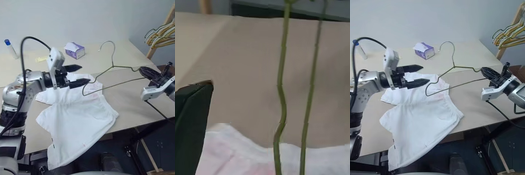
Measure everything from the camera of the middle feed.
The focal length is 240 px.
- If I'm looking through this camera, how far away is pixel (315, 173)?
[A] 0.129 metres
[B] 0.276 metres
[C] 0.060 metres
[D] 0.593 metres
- [B]
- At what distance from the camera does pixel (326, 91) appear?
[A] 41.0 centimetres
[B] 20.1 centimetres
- [A]
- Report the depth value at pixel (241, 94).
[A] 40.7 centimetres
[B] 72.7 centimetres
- [A]
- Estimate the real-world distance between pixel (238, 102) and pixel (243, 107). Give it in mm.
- 16 millimetres
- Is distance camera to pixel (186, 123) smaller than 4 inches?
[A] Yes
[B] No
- [A]
